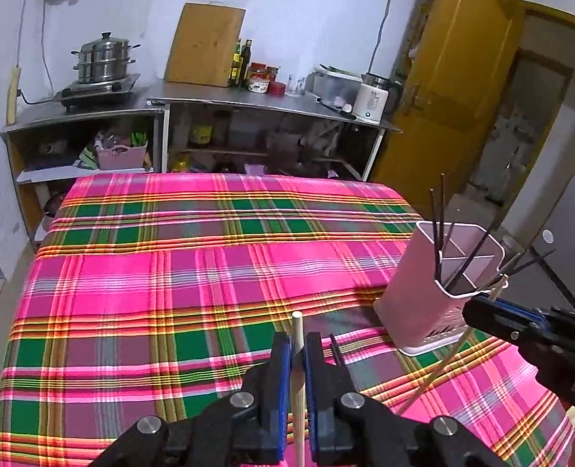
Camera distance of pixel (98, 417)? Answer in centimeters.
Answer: 19.7 cm
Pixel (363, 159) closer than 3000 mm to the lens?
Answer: yes
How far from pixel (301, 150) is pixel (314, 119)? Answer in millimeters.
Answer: 196 mm
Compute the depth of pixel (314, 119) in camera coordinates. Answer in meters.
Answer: 1.570 m
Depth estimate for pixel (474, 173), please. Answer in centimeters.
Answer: 316.4 cm
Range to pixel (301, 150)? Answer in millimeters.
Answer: 1658 mm
